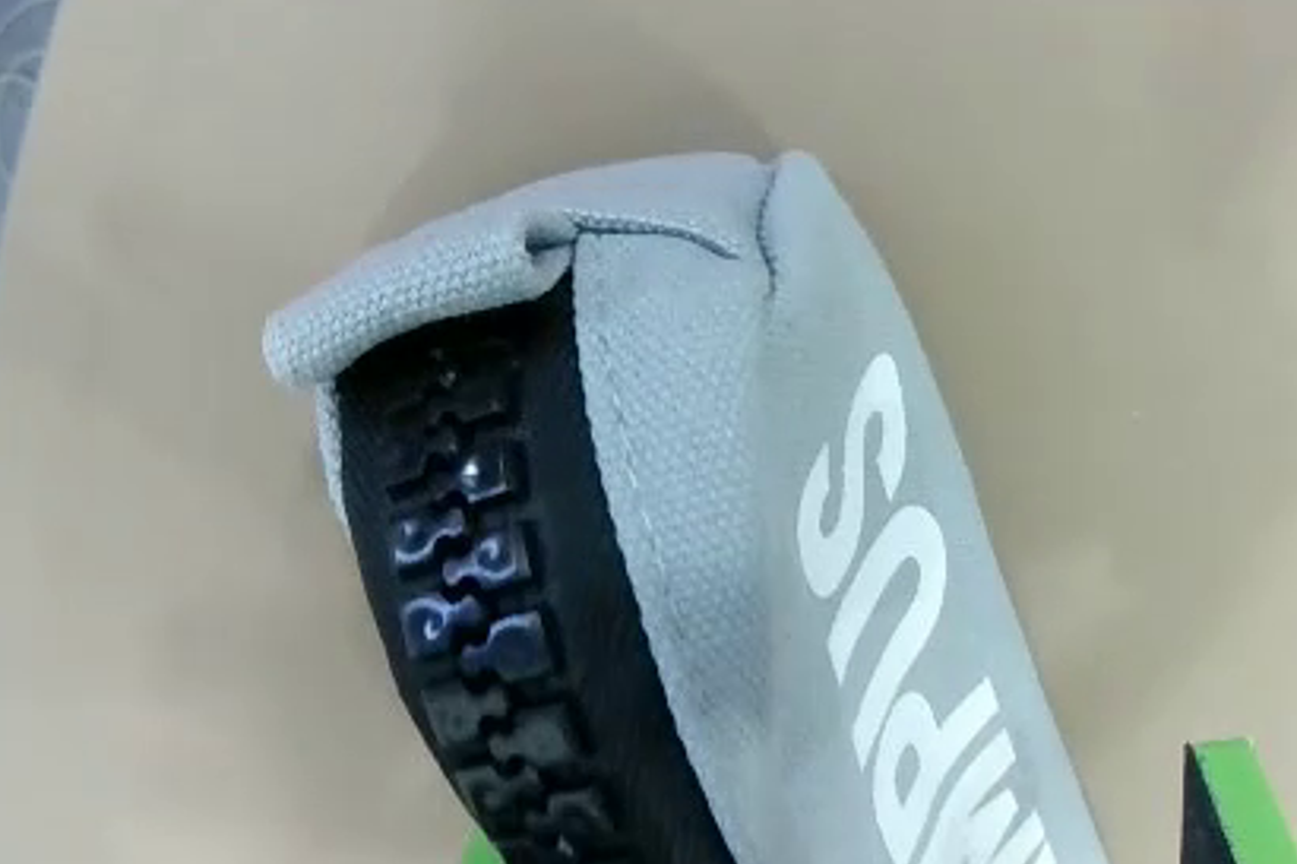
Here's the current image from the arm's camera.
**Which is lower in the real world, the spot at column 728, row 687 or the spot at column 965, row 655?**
the spot at column 965, row 655

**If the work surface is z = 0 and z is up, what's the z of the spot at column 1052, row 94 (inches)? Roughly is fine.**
0 in

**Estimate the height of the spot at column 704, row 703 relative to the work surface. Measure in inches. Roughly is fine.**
3 in

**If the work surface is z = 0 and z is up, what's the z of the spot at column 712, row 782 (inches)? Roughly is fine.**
3 in

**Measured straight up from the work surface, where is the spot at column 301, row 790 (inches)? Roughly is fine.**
0 in

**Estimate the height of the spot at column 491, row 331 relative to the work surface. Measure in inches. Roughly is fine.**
3 in

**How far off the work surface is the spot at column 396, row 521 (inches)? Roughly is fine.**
3 in

